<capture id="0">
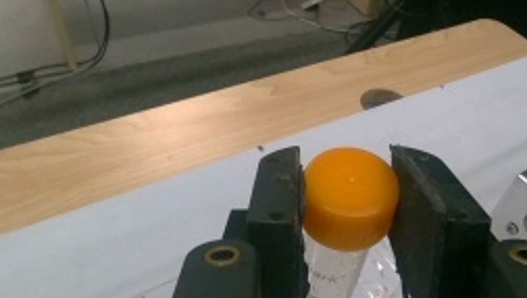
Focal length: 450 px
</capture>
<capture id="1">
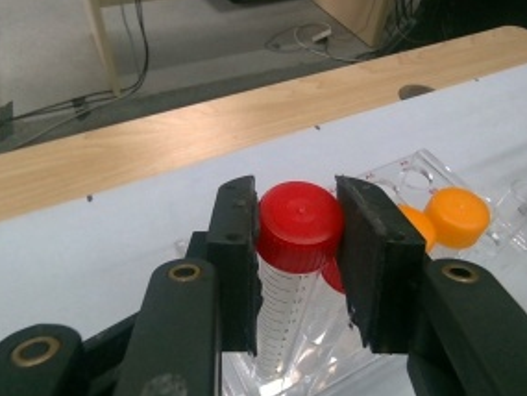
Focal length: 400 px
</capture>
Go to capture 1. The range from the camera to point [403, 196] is 21.5 cm.
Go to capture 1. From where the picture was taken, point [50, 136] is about 138.6 cm away.
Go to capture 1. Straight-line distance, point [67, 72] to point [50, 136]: 42.0 cm.
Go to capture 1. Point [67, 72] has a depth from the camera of 166.4 cm.
